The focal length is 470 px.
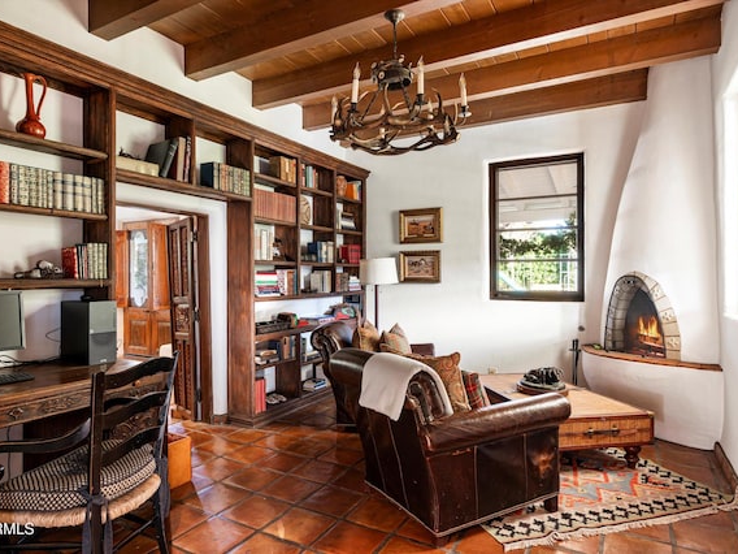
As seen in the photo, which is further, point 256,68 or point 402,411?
point 256,68

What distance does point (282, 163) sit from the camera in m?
4.67

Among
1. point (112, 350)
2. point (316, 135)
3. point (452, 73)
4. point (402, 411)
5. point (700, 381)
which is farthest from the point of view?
point (316, 135)

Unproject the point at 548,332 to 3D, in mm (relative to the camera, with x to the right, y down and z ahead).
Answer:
(1886, 580, 4968)

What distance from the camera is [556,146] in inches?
196

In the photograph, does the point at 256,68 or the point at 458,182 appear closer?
the point at 256,68

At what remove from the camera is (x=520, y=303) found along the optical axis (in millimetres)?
5130

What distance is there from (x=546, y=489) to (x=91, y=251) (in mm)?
3007

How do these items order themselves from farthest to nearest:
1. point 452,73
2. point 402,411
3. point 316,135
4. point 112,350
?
point 316,135 > point 452,73 > point 112,350 > point 402,411

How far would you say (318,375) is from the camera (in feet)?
18.0

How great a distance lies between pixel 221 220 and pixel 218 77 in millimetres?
1218

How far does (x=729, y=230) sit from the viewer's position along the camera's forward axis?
3.31m

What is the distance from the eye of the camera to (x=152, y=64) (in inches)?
132

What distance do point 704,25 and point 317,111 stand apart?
132 inches

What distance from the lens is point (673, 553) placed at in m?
2.30

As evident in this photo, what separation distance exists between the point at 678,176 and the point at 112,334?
14.2 ft

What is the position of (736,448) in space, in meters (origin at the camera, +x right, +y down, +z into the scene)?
(2.35, 1.09, 3.06)

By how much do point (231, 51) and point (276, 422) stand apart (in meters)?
3.12

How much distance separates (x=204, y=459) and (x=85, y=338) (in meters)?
1.29

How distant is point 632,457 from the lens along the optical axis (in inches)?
128

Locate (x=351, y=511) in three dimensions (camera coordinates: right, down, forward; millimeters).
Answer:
(-102, 1341, 2676)

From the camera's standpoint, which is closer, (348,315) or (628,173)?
(628,173)

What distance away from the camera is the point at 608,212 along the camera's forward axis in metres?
4.71
